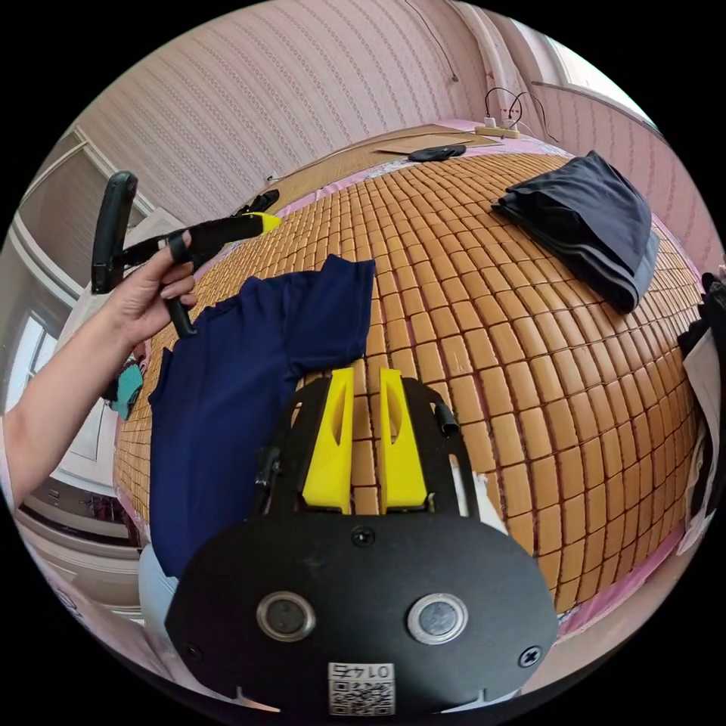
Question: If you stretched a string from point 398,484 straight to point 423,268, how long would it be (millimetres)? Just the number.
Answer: 220

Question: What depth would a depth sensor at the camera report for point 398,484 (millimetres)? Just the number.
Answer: 62

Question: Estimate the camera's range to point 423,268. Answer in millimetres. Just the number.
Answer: 213

